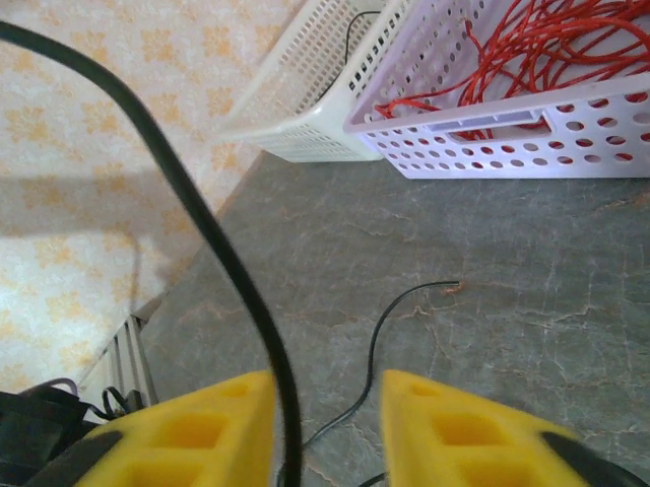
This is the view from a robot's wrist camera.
Determine the additional camera distance of the spot at (x=407, y=24) over the spot at (x=458, y=299). Report lengths in cm. Digits only.
Answer: 8.3
Could you check which is nearer to the camera, the spot at (x=396, y=99) or the spot at (x=43, y=264)?
Answer: spot at (x=396, y=99)
Depth-wise, which is further back, the spot at (x=418, y=22) or the spot at (x=53, y=62)?
Answer: spot at (x=53, y=62)
